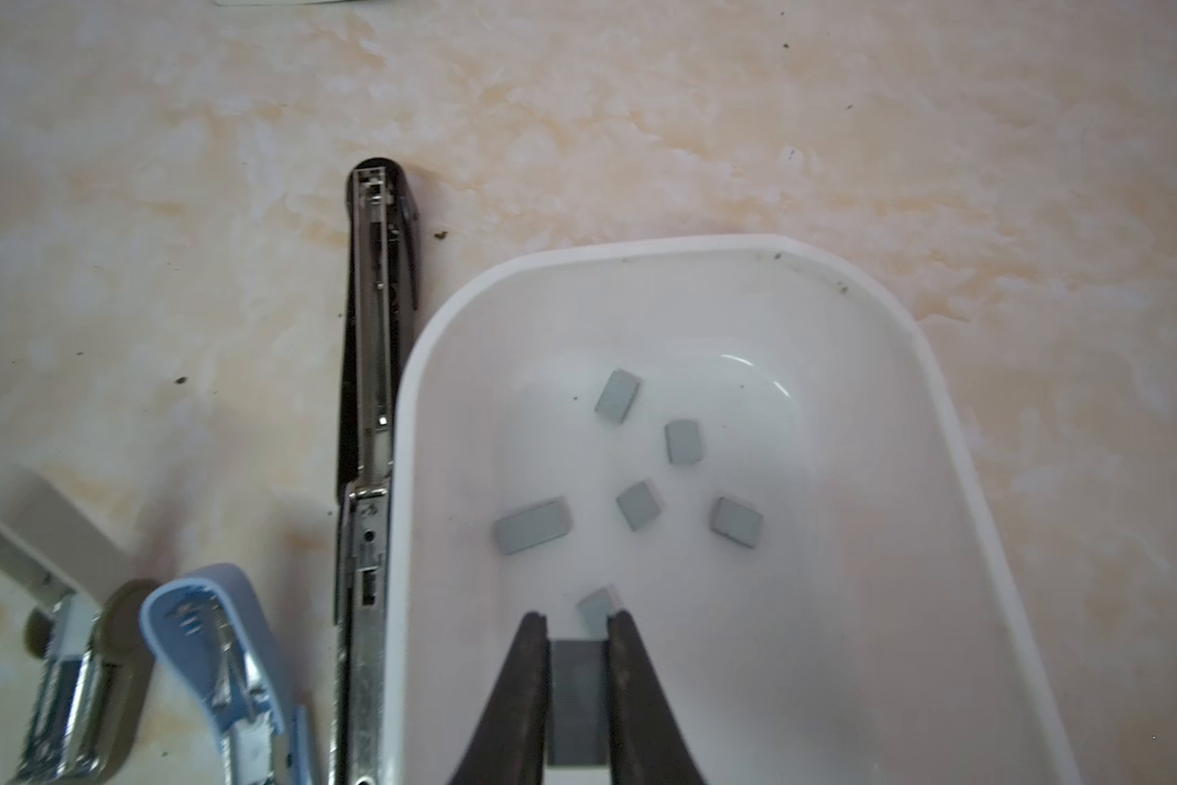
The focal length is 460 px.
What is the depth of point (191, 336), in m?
0.216
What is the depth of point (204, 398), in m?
0.206
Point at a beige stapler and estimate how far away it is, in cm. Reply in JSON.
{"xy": [106, 695], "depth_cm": 16.1}
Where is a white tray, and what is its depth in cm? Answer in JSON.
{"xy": [845, 652], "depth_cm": 17.0}
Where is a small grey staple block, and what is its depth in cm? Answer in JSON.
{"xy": [539, 524], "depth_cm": 18.5}
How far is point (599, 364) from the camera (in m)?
0.205
